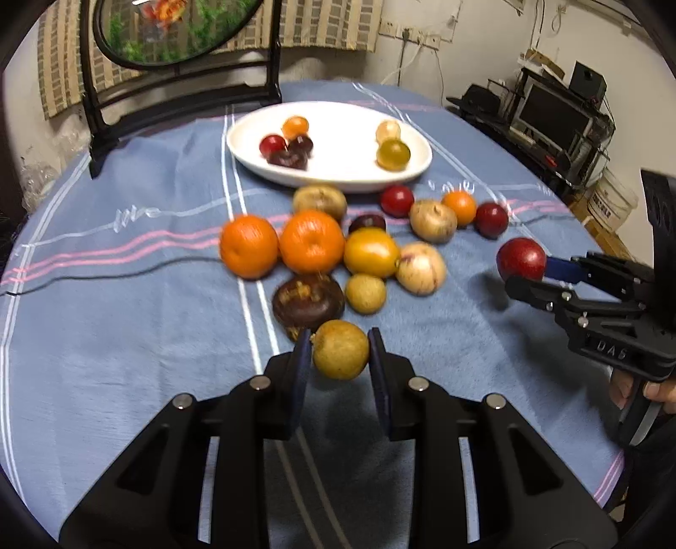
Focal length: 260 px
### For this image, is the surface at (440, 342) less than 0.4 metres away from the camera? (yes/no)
Yes.

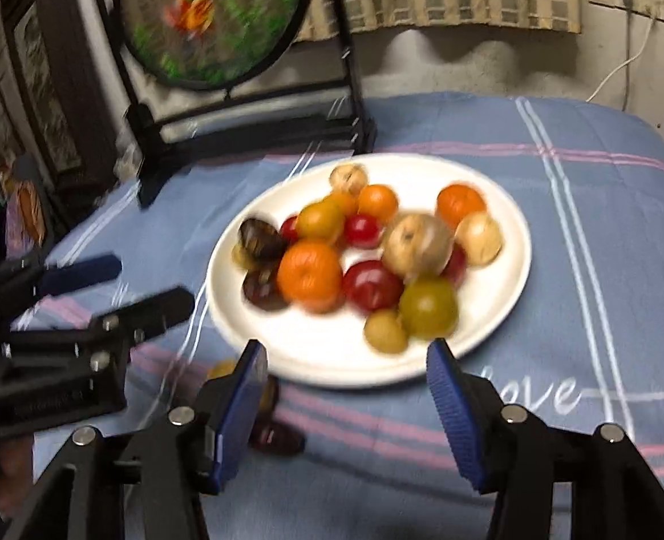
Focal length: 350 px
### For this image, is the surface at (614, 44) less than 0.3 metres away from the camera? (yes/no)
No.

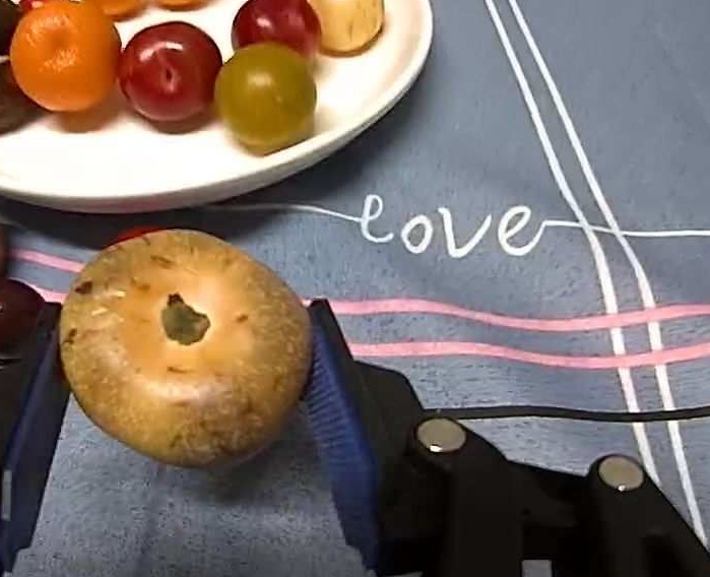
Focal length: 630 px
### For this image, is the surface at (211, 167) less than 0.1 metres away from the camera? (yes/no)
No.

